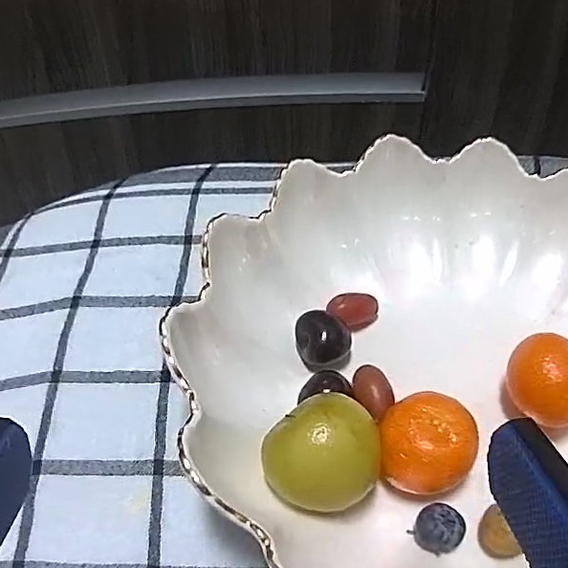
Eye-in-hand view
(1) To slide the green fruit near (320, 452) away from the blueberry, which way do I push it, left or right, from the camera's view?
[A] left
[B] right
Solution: [A]
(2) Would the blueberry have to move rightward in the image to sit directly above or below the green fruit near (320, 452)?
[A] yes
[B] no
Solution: [B]
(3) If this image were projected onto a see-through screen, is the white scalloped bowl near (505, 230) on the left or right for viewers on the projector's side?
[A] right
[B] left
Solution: [A]
